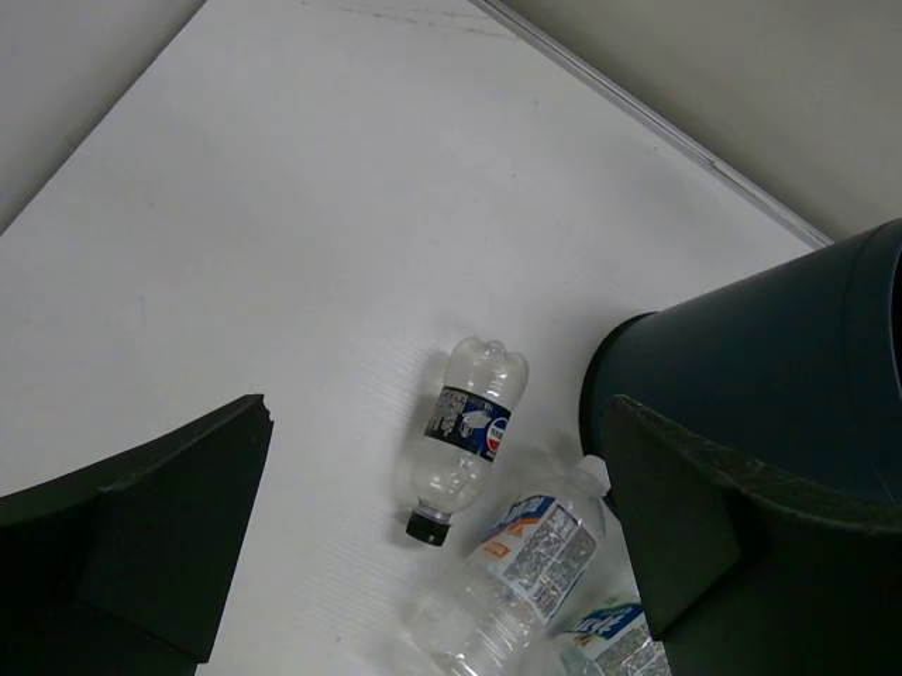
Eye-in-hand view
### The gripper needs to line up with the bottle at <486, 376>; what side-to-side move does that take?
About 3.0 centimetres right, I think.

